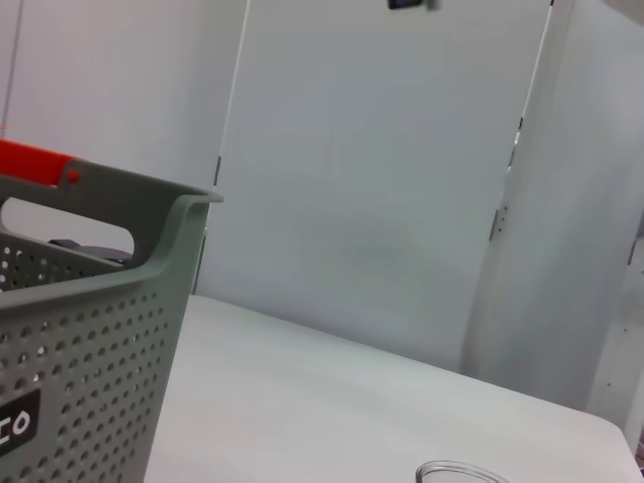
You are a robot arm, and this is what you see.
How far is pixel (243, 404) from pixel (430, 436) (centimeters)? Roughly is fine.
17cm
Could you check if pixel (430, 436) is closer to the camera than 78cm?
yes
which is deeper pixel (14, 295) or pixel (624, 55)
pixel (624, 55)
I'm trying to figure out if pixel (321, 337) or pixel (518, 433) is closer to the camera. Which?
pixel (518, 433)
